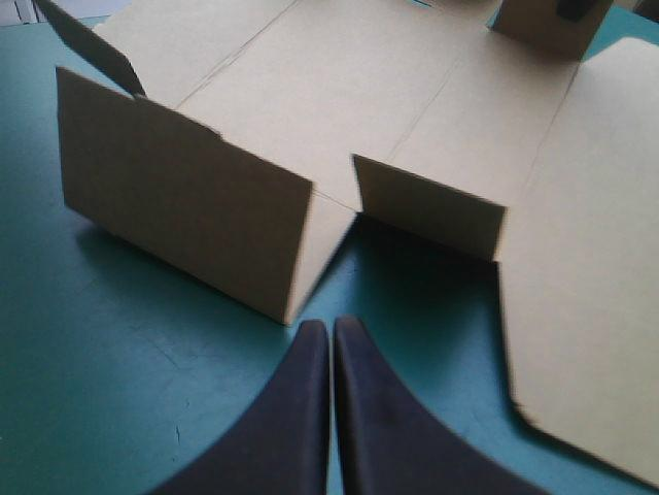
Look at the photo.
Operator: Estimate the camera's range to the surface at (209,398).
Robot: 27.7 centimeters or so.
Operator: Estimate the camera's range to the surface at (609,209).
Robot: 42.9 centimeters or so.
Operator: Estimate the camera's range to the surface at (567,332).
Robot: 33.1 centimeters or so.
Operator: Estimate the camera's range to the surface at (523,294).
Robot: 35.3 centimeters or so.
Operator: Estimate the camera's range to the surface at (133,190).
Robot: 32.1 centimeters or so.
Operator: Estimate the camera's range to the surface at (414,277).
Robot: 35.8 centimeters or so.
